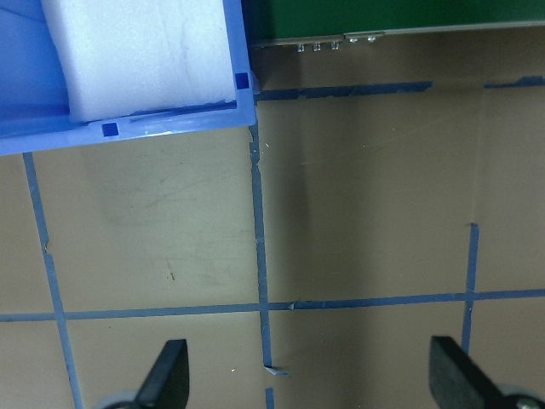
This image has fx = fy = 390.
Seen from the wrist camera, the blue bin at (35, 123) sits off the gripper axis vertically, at 10.6 centimetres up.
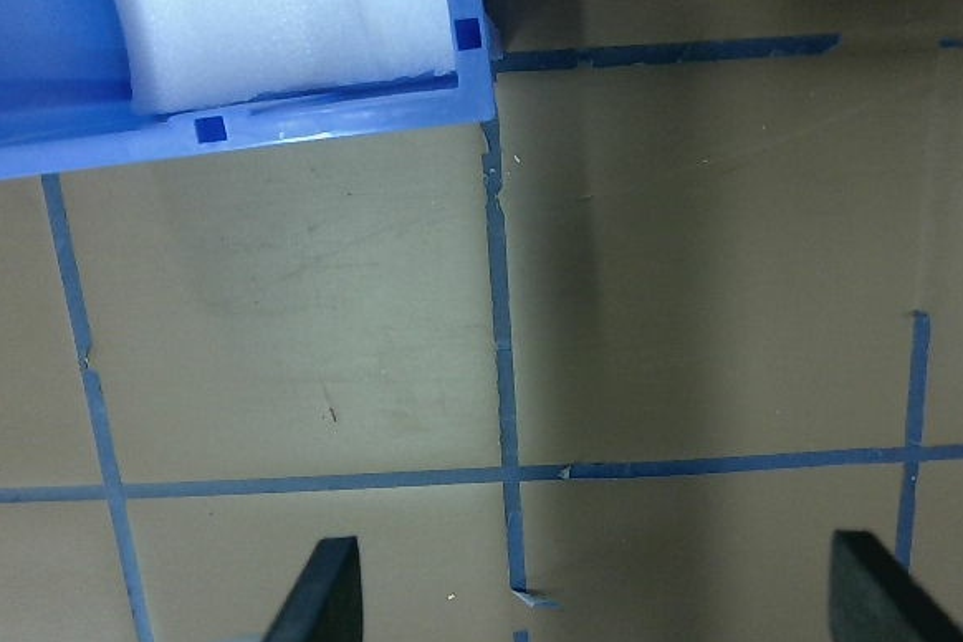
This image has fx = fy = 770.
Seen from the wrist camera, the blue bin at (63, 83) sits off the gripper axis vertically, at 12.1 centimetres up.
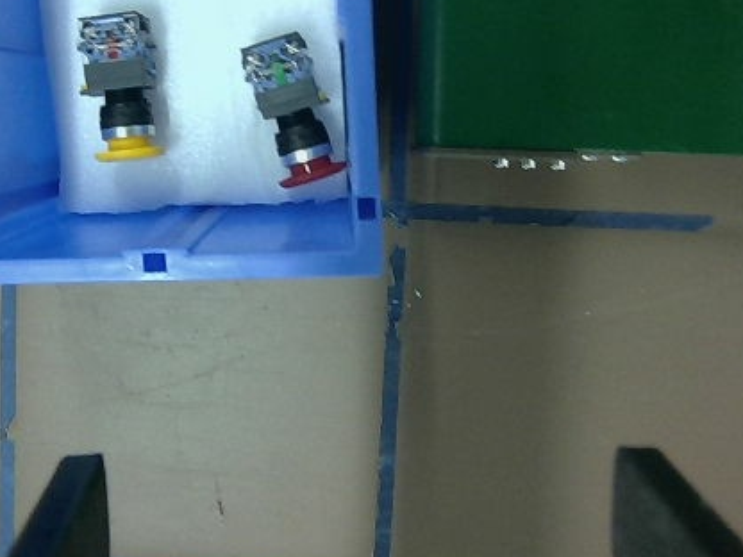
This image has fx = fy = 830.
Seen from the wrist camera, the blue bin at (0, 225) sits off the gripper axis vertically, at 0.3 centimetres up.
